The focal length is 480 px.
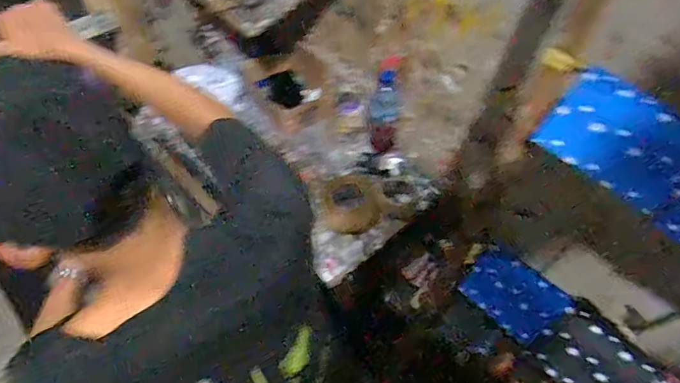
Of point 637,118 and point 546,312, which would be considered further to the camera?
point 546,312

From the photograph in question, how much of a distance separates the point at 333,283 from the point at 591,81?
63.0 cm

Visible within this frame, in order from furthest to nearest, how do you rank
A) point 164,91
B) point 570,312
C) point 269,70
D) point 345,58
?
point 269,70
point 345,58
point 164,91
point 570,312

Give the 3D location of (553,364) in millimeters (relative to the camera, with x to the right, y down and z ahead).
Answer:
(327, 267, 736)

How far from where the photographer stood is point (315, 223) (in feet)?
3.54

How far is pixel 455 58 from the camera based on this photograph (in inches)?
37.55

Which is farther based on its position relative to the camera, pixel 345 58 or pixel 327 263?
pixel 345 58

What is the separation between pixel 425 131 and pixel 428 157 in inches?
2.68

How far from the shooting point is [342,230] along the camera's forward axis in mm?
1055

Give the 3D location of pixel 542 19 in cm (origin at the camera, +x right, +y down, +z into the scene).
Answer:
(31.6, -26.8, 76.3)

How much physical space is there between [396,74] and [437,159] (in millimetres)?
219

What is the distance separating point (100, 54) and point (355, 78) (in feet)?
1.92

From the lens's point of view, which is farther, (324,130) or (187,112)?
(324,130)

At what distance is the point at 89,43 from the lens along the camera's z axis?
0.80m

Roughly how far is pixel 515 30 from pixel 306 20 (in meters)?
0.53

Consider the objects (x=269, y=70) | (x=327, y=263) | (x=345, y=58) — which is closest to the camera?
(x=327, y=263)

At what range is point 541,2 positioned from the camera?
748 mm

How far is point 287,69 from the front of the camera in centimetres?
128.4

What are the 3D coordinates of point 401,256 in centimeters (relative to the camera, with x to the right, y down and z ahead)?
(13.6, 14.6, 106.6)

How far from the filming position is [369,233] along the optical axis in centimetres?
105.9

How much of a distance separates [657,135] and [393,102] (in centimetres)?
66.1

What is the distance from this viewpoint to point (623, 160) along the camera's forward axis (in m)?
0.56

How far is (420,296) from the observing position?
41.38 inches
